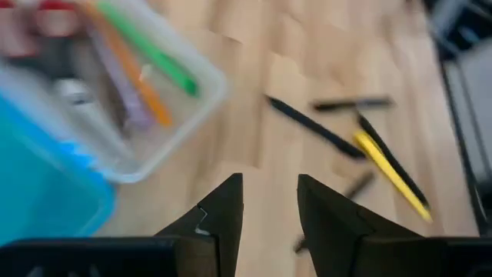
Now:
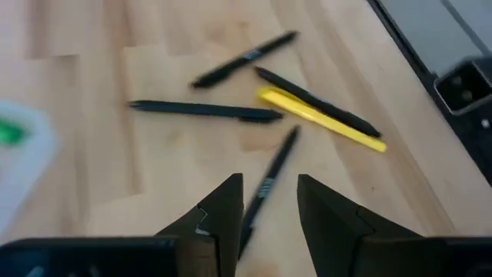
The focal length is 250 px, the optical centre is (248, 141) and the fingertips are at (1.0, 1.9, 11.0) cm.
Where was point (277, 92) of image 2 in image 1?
[368, 139]
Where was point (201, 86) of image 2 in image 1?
[317, 108]
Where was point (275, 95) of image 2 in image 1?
[366, 140]
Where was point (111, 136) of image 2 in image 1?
[247, 115]
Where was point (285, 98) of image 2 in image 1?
[372, 146]
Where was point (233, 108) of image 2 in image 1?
[332, 133]
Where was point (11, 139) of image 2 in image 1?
[187, 88]
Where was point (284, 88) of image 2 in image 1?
[374, 138]
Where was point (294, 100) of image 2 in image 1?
[378, 150]
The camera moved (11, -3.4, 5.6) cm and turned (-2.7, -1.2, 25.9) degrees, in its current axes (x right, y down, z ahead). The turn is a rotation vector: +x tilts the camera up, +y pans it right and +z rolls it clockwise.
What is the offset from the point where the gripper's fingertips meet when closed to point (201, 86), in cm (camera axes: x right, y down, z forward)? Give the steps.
Match in image 1: (317, 108)
Lens distortion: small
With the camera's turn undone = (317, 108) rotated by (2.7, 1.2, -25.9) degrees = (299, 68)
Parallax in x = 299 - 201 = 98 px
Pixels from centre = 299 - 248 = 51 px
Depth = (focal length * move right - pixels from centre * move ahead) / parallax = (250 * 11 - 51 * 5.6) / 98 = (2750 - 285.6) / 98 = 2464.4 / 98 = 25.1 cm
Right of the camera = (x - centre x) * depth / focal length = (201 - 248) * 25.1 / 250 = -4.7 cm
Down from the camera = (y - centre y) * depth / focal length = (86 - 141) * 25.1 / 250 = -5.5 cm
From the fingertips = (right, down, depth) - fingertips = (-4.7, -5.5, 25.1) - (1.0, 1.9, 11.0) = (-5.7, -7.4, 14.1) cm
If I closed now, would that point be between the fingertips? no
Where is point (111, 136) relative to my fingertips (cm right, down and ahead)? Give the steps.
Match in image 1: (247, 115)
Lens distortion: small
With the camera's turn undone = (247, 115) rotated by (2.7, 1.2, -25.9) degrees = (238, 105)
Parallax in x = 238 - 111 = 127 px
Pixels from centre = 238 - 248 = -10 px
Depth = (focal length * move right - pixels from centre * move ahead) / parallax = (250 * 11 - (-10) * 5.6) / 127 = (2750 - (-56)) / 127 = 2806 / 127 = 22.1 cm
Right of the camera = (x - centre x) * depth / focal length = (111 - 248) * 22.1 / 250 = -12.1 cm
Down from the camera = (y - centre y) * depth / focal length = (136 - 141) * 22.1 / 250 = -0.4 cm
From the fingertips = (right, down, depth) - fingertips = (-12.1, -0.4, 22.1) - (1.0, 1.9, 11.0) = (-13.1, -2.3, 11.1) cm
If I closed now, would that point be between the fingertips? no
